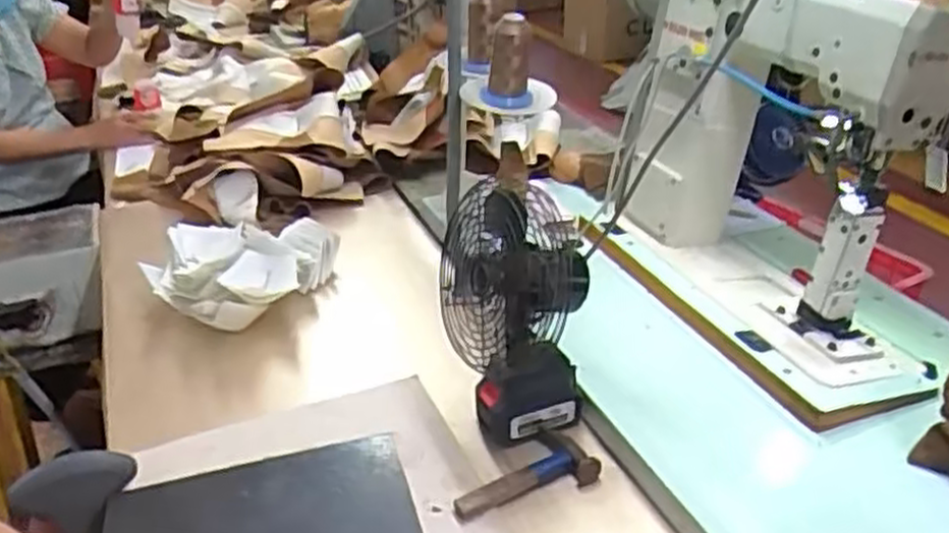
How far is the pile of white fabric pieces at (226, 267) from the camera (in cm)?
119.9
